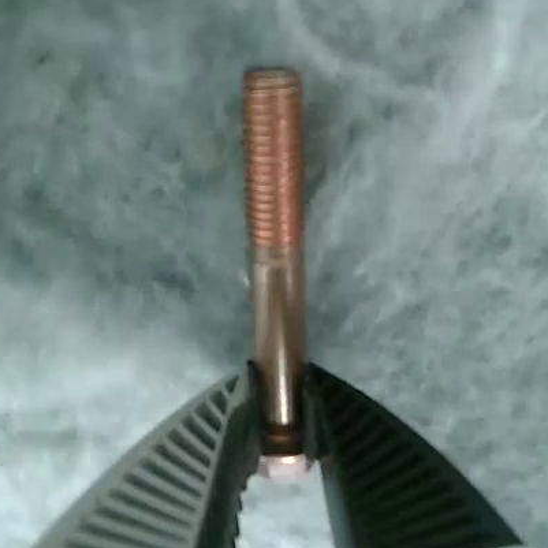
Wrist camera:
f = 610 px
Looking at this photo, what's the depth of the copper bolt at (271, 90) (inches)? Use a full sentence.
In camera coordinates, the copper bolt at (271, 90) has a depth of 3.7 inches.
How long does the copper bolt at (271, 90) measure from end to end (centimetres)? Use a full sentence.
The real-world length of the copper bolt at (271, 90) comes to approximately 7.1 centimetres.
